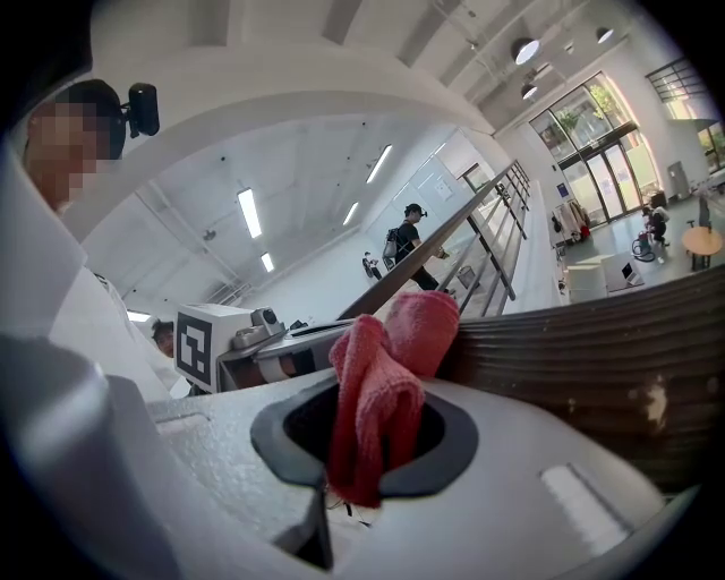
[request] How far into the scene is the surface at (229, 188), counting from the camera? (Unit: m) Number only.
[reply] 2.19
[request] Distance from the surface at (327, 263) to the surface at (341, 161)? (Unit: m) Number only.
[reply] 3.09
[request] Depth reading at the surface at (272, 250)? (Unit: m) Number only.
[reply] 4.97
[request] does the surface at (249, 194) sit closer to the lens than the surface at (229, 239) does
Answer yes or no.
[reply] Yes
[request] Would you say the surface at (327, 263) or the surface at (341, 161) is farther from the camera?
[reply] surface at (327, 263)
[request] What is the depth value of the surface at (330, 146)? (Unit: m) Number only.
[reply] 3.05
[request] How far apart, point to point, are the surface at (229, 239) and the surface at (229, 188)? (Unit: m) Number only.
[reply] 1.38
